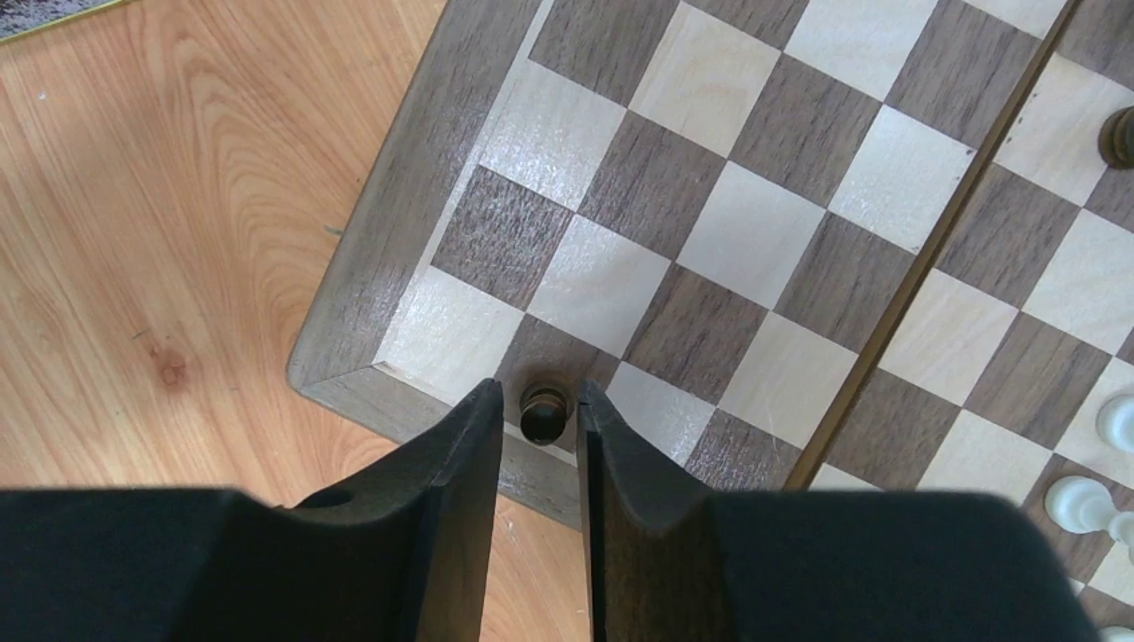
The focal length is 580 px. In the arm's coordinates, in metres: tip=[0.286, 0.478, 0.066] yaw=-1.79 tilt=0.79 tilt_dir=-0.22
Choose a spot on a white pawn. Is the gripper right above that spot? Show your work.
White pawn: pixel (1077, 502)
Going straight down, the gripper lands at: (541, 385)
Error right in the picture ≈ 0.148 m
Error up in the picture ≈ -0.033 m
Picture right, in the arm's axes = (cos(yaw), sin(yaw)) = (cos(-1.79), sin(-1.79)) = (-0.217, -0.976)
Picture up, in the arm's axes = (-sin(yaw), cos(yaw)) = (0.976, -0.217)
Move = error right * picture right + error up * picture up = 0.148 * (-0.217, -0.976) + (-0.033) * (0.976, -0.217) = (-0.064, -0.137) m
Goal = tip + move = (0.286, 0.478) + (-0.064, -0.137) = (0.222, 0.341) m
Length of the move = sqrt((-0.064)^2 + (-0.137)^2) = 0.151 m
Lined up (within 0.02 m)? 0.151 >= 0.02, so no
